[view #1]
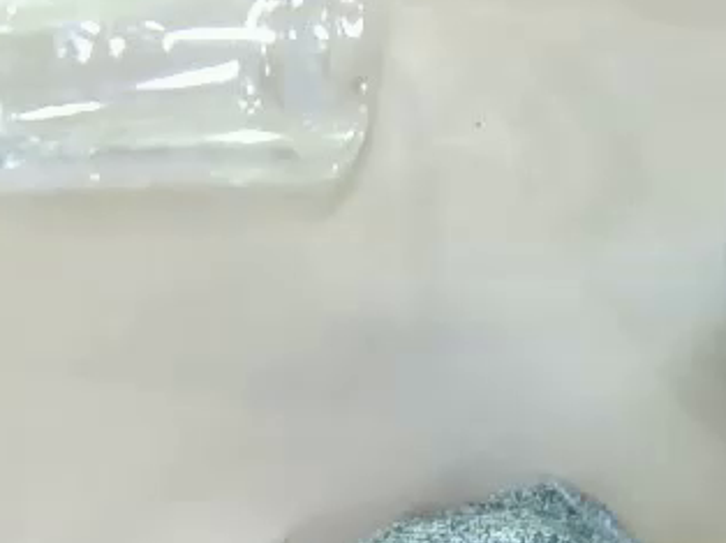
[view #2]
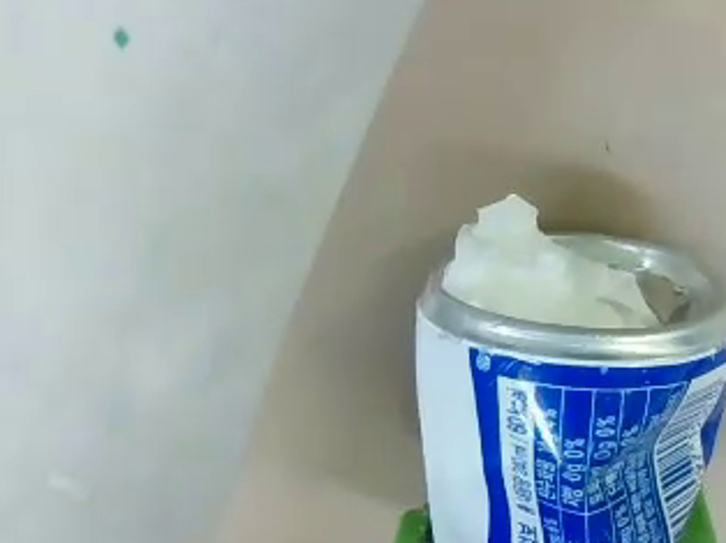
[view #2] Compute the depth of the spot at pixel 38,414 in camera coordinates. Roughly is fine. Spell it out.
one hundred twenty-four centimetres
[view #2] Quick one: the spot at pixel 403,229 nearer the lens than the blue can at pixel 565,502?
nope
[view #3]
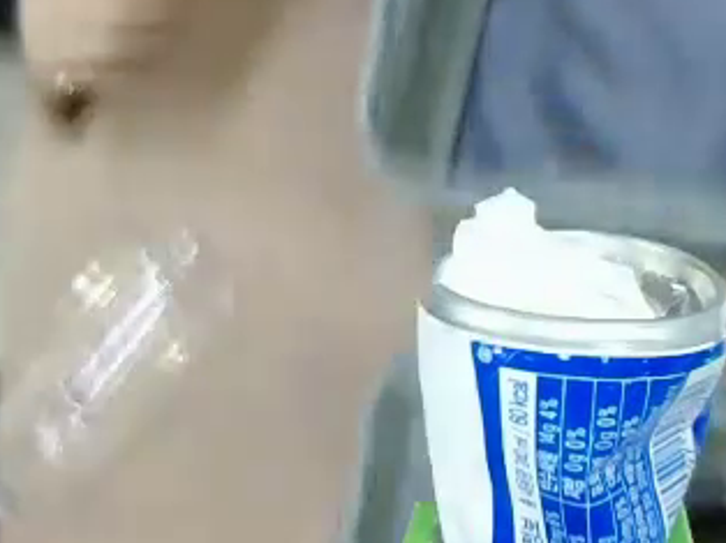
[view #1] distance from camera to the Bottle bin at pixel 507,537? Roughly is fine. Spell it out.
seventeen centimetres
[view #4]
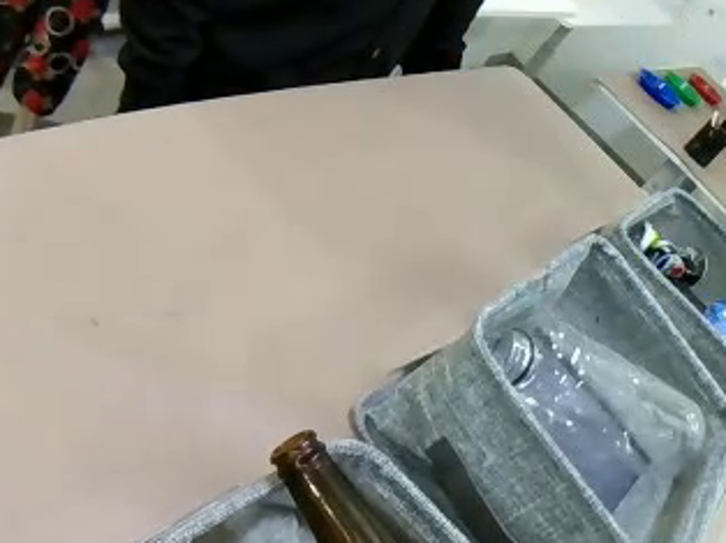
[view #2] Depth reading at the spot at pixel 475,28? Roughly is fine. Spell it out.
fifteen centimetres
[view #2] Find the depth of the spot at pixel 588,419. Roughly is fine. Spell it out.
eleven centimetres
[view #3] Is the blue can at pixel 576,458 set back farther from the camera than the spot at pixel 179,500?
nope
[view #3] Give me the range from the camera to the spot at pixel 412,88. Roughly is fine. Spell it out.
thirty-nine centimetres
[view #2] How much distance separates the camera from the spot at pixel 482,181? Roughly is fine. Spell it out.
sixteen centimetres
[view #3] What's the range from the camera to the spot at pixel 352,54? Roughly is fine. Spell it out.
fifty centimetres
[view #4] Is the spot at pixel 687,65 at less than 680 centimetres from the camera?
yep
